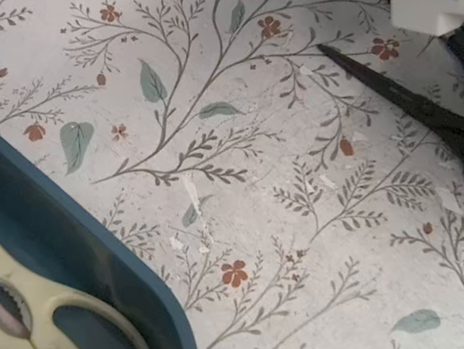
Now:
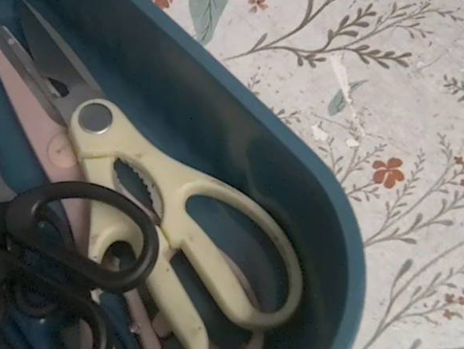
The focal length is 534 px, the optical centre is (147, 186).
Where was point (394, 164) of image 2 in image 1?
[239, 266]
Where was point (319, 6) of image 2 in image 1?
[170, 133]
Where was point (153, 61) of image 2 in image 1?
[23, 196]
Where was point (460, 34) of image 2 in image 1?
[283, 152]
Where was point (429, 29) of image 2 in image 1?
[259, 148]
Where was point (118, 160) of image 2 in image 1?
out of view
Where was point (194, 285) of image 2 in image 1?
out of view
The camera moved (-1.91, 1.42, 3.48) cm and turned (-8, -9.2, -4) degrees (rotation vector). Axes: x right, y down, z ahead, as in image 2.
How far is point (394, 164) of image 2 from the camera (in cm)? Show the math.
In image 1: (239, 266)
Lens distortion: small, but non-square pixels can throw off triangulation
Estimated depth ≈ 23.9 cm
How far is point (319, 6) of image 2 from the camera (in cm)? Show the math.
In image 1: (170, 133)
Lens distortion: small, but non-square pixels can throw off triangulation
Estimated depth ≈ 26.7 cm
